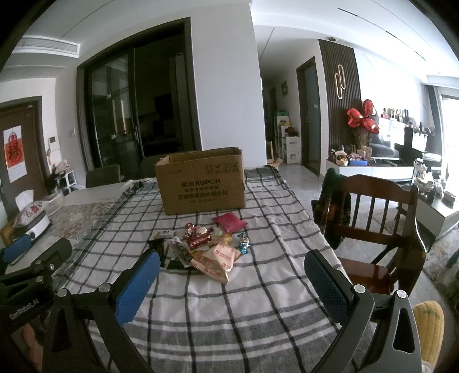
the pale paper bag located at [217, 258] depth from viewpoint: 27.1 centimetres
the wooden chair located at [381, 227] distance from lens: 42.3 centimetres
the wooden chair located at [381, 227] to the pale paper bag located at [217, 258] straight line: 54.1 centimetres
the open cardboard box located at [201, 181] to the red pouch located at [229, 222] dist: 13.0 centimetres
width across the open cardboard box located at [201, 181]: 22.7 centimetres
